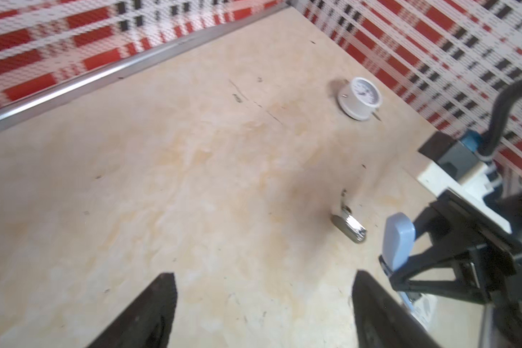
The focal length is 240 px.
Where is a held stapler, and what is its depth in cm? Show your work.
Pixel: (398, 245)
Opposite edges: (394, 272), (403, 212)
Apparent size = sqrt((403 - 394)^2 + (272 - 212)^2) = 61 px
Physical size: about 5.9 cm
Depth = focal length * physical size / apparent size = 240 * 5.9 / 61 = 23.2 cm
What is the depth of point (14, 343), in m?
0.244
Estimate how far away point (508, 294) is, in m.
0.204
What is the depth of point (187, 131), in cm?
41.7
